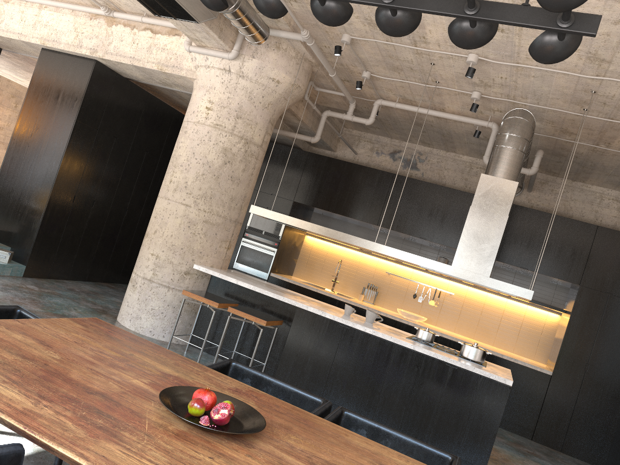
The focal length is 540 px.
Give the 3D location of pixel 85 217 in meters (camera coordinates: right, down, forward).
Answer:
(-3.22, -0.21, 7.72)

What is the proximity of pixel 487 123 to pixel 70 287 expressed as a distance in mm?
5917

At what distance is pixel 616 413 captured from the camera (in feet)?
22.6

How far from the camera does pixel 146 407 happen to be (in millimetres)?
2027

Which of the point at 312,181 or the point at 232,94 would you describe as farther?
the point at 312,181

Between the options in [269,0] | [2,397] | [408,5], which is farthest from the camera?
[269,0]

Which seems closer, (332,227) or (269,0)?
(269,0)

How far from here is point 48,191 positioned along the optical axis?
23.2 ft

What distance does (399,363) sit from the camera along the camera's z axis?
5166mm

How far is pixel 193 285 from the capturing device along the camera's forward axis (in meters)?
6.21

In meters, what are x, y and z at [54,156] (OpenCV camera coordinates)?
(-3.39, -1.01, 7.11)

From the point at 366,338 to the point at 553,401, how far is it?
346cm

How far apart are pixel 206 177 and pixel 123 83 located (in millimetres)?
2566

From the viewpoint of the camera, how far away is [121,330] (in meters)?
2.99

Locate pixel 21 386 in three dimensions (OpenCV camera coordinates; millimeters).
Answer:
(-997, 532, 1855)

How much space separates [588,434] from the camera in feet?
22.8

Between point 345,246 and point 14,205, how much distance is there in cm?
512

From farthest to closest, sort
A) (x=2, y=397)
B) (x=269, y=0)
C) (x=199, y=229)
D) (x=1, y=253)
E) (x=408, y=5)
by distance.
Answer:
(x=1, y=253), (x=199, y=229), (x=269, y=0), (x=408, y=5), (x=2, y=397)

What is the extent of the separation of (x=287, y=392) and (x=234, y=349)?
9.47 ft

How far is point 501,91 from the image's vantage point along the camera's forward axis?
5.85 m

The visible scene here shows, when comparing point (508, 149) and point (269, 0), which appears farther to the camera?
point (508, 149)

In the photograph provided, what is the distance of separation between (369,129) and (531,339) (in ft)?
14.1

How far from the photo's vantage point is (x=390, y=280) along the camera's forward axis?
908 cm
